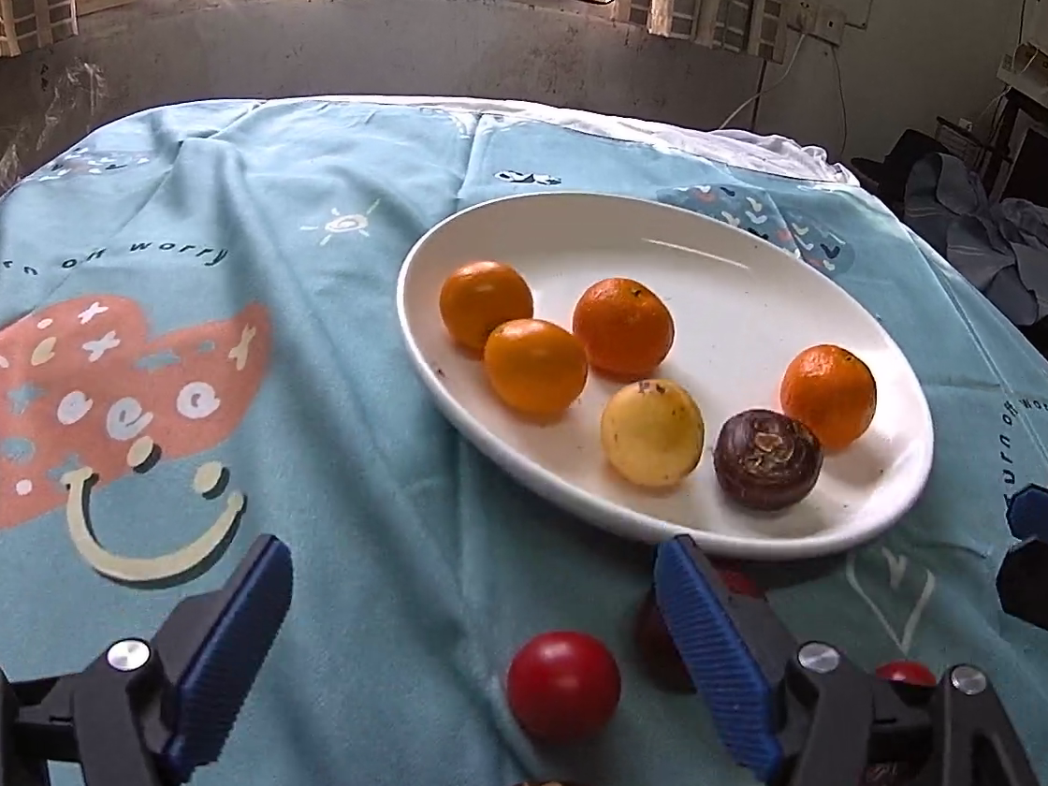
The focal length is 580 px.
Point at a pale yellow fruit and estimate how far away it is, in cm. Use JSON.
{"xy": [652, 433], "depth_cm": 17.8}
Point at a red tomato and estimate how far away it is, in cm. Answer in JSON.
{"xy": [561, 685], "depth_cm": 12.6}
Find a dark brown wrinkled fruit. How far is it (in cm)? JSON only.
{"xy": [767, 458], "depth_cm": 18.4}
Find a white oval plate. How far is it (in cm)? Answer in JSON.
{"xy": [737, 332], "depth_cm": 28.2}
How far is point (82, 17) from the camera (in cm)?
73.3
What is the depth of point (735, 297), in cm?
30.8
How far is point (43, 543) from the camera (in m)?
0.148
